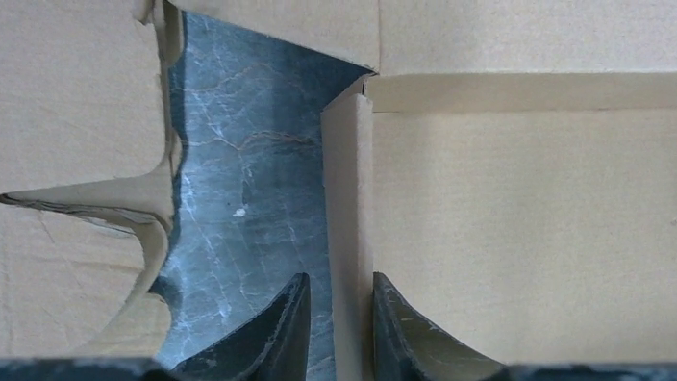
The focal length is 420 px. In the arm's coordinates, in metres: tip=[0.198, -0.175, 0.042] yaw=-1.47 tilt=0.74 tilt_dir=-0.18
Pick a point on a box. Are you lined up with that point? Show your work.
Box: pixel (534, 139)
Where the gripper would land if it went straight down: (338, 284)
Gap right in the picture: about 0.093 m
Gap up in the picture: about 0.052 m
Picture right, in the arm's axes = (cos(yaw), sin(yaw)) = (cos(-1.47), sin(-1.47)) = (0.101, -0.995)
Picture up, in the arm's axes = (-sin(yaw), cos(yaw)) = (0.995, 0.101)
Move = gap right * picture right + gap up * picture up = 0.093 * (0.101, -0.995) + 0.052 * (0.995, 0.101) = (0.061, -0.087) m
New position = tip + move = (0.198, -0.175) + (0.061, -0.087) = (0.259, -0.262) m
Distance to move = sqrt(0.061^2 + (-0.087)^2) = 0.106 m
Lined up (within 0.02 m)? 0.106 >= 0.02, so no
